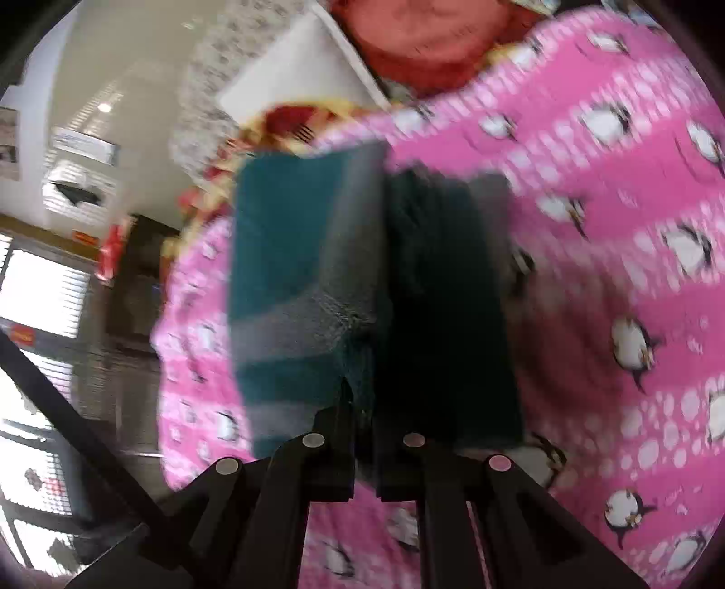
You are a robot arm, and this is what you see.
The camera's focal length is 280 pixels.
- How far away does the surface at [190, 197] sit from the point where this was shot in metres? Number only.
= 1.18
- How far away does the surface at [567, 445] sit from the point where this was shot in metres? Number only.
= 0.13
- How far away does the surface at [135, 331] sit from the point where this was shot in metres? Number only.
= 1.34
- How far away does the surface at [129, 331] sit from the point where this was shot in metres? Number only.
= 1.30
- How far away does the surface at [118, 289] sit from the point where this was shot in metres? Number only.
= 1.31
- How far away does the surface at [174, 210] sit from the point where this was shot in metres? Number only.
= 1.46
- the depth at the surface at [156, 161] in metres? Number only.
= 1.04
